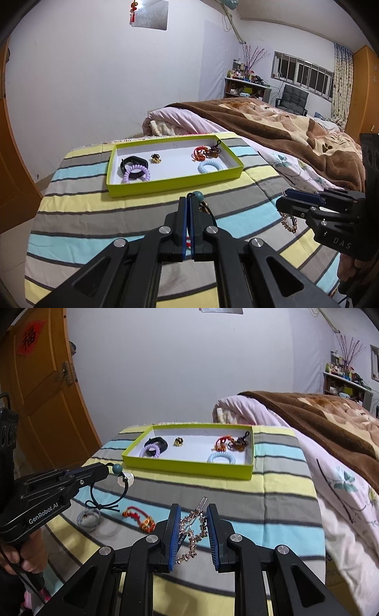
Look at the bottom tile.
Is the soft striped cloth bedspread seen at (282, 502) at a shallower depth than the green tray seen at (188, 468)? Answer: Yes.
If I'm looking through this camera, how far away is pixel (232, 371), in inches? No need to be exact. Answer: Around 47 in.
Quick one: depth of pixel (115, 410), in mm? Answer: Around 1211 mm.
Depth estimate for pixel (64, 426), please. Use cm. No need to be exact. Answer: Around 87 cm.
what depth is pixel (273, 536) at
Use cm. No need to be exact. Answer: Around 16 cm.
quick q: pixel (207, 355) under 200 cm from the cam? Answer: Yes.
